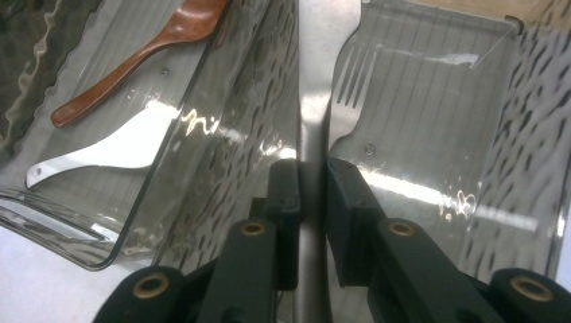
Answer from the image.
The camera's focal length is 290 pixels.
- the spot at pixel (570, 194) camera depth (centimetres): 11.9
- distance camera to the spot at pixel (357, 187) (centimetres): 7.8
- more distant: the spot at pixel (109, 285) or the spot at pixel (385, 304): spot at pixel (109, 285)
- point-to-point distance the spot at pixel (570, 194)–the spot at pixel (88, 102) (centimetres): 30.5
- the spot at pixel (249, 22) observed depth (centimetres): 17.2
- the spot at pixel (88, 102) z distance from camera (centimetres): 23.4
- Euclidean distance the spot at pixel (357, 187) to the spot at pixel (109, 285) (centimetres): 21.2
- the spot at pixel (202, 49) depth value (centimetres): 24.2
